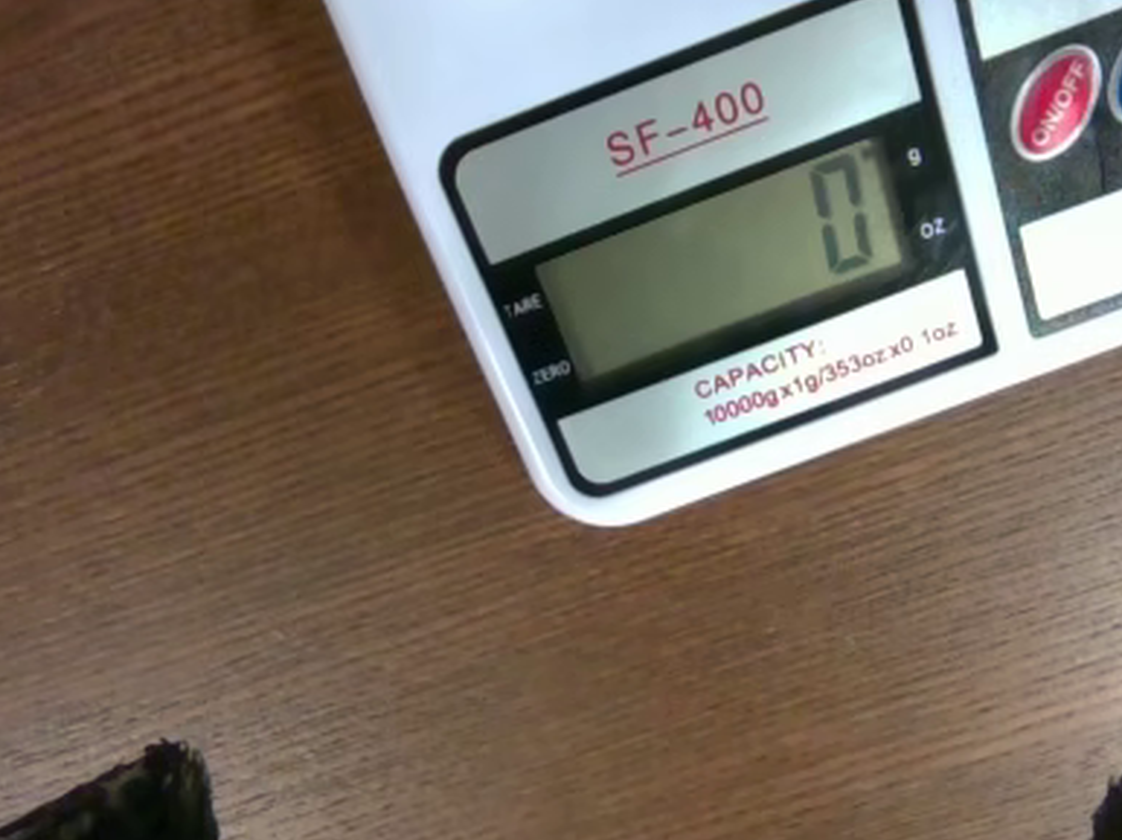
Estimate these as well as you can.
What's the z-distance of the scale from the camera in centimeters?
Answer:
About 13.6 centimetres.
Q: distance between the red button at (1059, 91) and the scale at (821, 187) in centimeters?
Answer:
About 3.6 centimetres.
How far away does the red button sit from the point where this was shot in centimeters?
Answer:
About 13.3 centimetres.
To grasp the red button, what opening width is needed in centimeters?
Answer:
About 1.0 centimetres.
